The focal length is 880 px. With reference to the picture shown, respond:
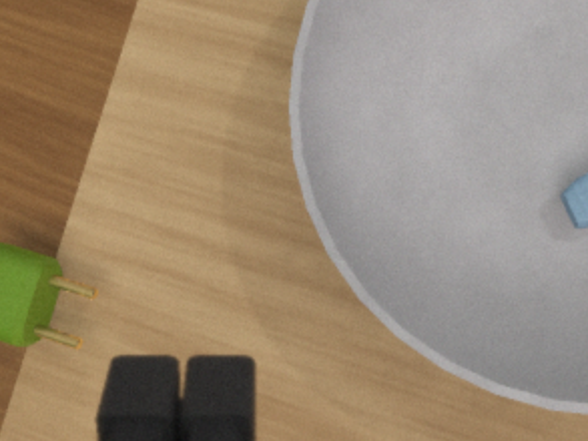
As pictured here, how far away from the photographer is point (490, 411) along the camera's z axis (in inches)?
11.73

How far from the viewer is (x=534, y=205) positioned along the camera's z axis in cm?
30.0

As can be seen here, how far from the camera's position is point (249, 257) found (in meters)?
0.320

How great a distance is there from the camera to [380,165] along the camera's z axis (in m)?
0.299

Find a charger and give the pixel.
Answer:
[19, 297]

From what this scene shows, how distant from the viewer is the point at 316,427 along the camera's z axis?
30.8cm

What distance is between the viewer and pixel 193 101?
13.02 inches
